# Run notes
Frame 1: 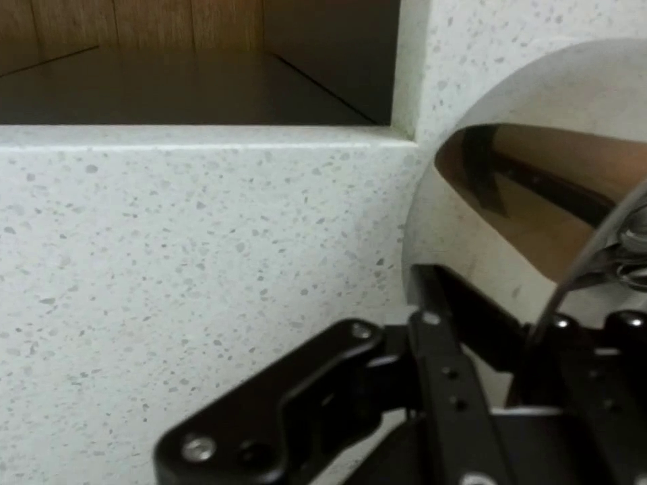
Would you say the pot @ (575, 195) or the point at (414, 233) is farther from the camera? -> The point at (414, 233)
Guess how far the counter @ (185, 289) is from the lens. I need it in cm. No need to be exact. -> 20 centimetres
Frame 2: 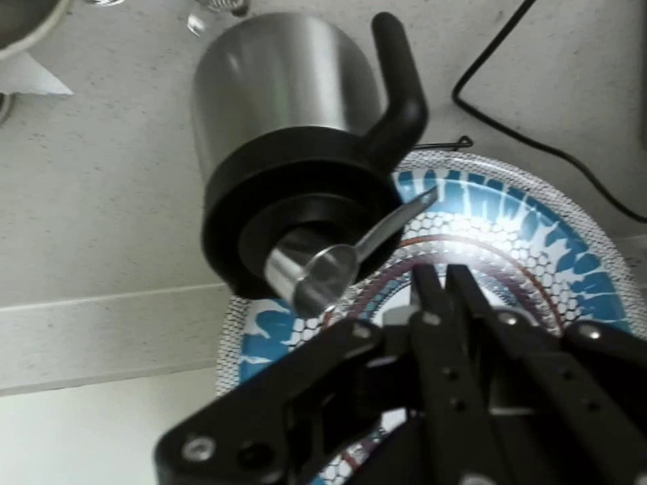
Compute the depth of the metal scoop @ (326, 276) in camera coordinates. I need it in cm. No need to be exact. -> 29 centimetres
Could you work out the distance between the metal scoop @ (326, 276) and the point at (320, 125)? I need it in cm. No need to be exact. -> 9 centimetres
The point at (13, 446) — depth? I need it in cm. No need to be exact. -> 61 centimetres
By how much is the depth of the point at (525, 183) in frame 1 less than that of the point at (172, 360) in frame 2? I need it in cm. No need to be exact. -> 51 centimetres
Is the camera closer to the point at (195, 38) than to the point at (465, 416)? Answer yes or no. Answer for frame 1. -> No
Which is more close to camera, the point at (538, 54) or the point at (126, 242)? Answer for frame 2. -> The point at (538, 54)
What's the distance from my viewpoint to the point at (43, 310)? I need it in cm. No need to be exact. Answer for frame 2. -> 61 centimetres
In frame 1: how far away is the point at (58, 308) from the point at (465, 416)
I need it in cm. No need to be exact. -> 17 centimetres
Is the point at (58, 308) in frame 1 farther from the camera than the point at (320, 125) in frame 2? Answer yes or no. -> No
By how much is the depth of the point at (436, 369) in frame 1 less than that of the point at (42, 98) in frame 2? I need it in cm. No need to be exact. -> 31 centimetres
